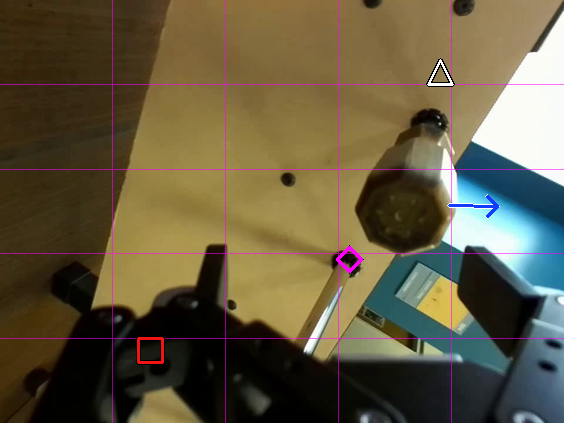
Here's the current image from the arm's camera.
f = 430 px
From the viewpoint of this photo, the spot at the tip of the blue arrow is three hundred twenty-five centimetres away.
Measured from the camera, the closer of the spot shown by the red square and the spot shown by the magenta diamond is the spot shown by the red square.
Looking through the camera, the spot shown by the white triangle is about thirty-four centimetres away.
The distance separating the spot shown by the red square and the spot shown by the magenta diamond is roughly thirty-two centimetres.
